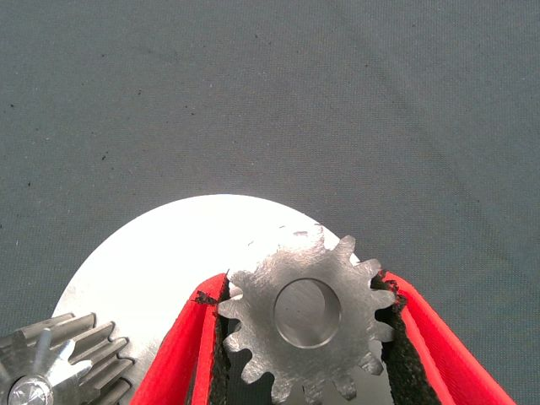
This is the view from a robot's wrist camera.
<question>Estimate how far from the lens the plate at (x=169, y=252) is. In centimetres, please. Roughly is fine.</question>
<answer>~13 cm</answer>
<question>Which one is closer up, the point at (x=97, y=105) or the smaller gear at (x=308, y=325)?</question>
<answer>the smaller gear at (x=308, y=325)</answer>
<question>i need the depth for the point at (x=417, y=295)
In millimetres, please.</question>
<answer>~77 mm</answer>
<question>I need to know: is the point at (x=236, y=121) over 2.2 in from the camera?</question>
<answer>yes</answer>
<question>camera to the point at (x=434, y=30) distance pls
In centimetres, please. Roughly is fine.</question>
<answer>~15 cm</answer>
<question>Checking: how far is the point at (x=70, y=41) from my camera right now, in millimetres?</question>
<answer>~141 mm</answer>
